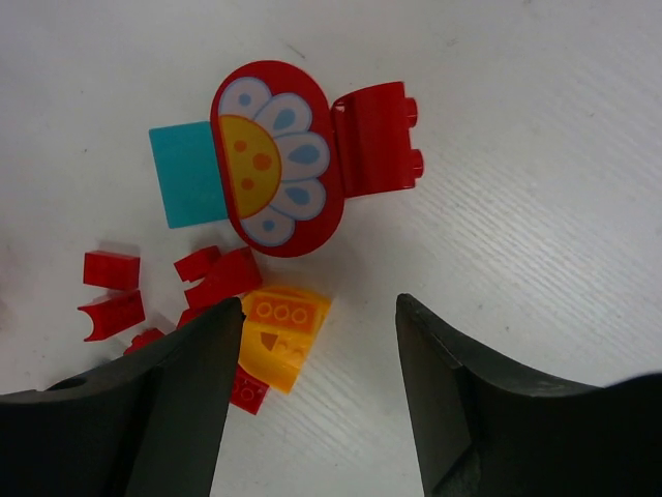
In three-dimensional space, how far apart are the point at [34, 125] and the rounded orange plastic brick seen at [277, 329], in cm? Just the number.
16

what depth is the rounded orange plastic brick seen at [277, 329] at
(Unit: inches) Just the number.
7

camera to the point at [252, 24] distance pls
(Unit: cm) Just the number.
18

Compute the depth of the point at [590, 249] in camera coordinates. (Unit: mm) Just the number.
172

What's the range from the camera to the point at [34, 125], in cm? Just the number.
20

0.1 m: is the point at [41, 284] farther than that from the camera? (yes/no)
yes

